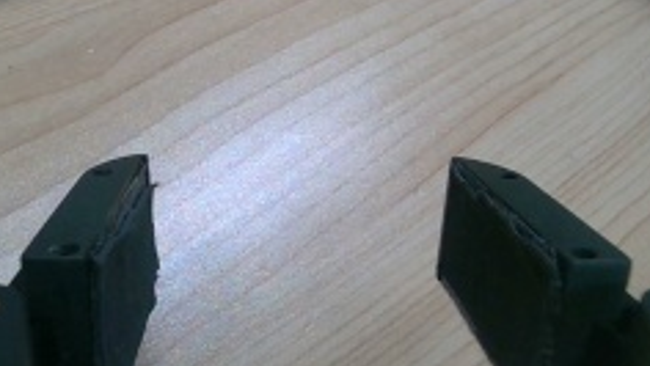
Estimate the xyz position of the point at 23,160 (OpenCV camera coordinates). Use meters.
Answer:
(-0.069, -0.005, 0.130)

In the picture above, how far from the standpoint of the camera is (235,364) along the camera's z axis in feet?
0.412

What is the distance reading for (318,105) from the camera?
0.166 metres

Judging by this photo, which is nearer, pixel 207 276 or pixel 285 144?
pixel 207 276

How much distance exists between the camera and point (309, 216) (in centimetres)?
14.9

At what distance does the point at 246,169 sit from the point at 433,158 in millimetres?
54

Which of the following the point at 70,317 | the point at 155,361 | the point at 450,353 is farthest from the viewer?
the point at 450,353

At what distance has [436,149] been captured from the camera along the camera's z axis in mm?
172

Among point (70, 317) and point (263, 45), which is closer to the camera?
point (70, 317)

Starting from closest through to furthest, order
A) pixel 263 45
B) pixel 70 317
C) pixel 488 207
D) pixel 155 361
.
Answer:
1. pixel 70 317
2. pixel 488 207
3. pixel 155 361
4. pixel 263 45

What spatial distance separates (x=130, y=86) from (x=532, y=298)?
10.9cm

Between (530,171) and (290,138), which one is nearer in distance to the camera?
(290,138)

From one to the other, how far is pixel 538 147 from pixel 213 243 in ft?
0.343

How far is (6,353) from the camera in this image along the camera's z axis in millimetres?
60

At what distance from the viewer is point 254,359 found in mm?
127

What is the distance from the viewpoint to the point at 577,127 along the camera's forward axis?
196mm

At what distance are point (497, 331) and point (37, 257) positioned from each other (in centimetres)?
6.8

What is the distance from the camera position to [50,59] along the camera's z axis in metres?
0.145

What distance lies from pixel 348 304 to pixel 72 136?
0.076 m

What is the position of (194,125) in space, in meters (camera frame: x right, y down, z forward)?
(-0.033, -0.015, 0.150)

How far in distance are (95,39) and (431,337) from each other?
11.3 centimetres

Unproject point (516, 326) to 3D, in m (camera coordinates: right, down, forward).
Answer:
(0.027, 0.021, 0.089)

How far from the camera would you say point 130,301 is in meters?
0.088
